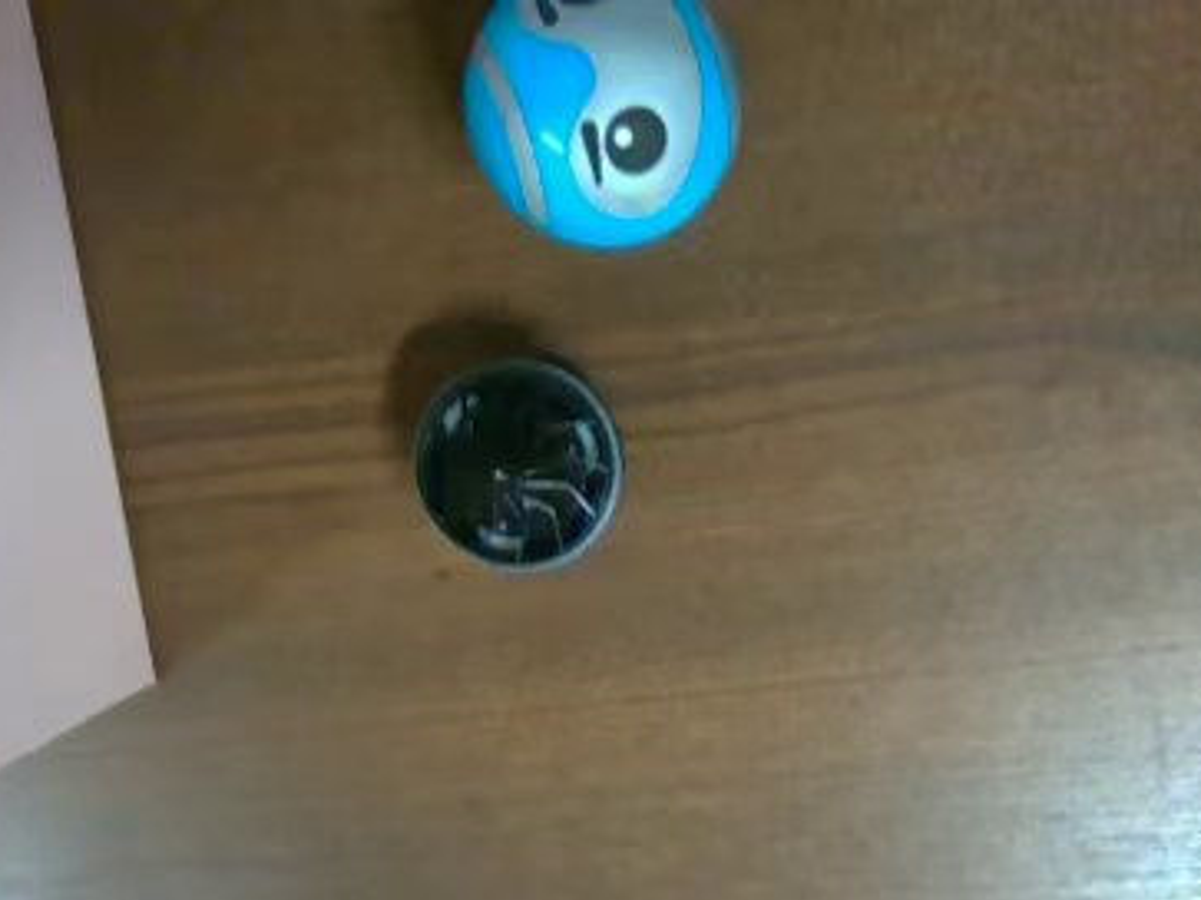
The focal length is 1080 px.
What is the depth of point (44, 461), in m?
0.266
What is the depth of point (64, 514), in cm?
27.3
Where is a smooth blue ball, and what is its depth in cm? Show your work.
Position in the image: (597, 87)
Edge pixels: (468, 125), (736, 125)
Span in pixels = 736 − 468 = 268 px
Actual span ≈ 5.7 cm
Distance = focal length × actual span / span in pixels = 1080 × 5.7 / 268 = 23.0 cm
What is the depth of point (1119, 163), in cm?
26.0
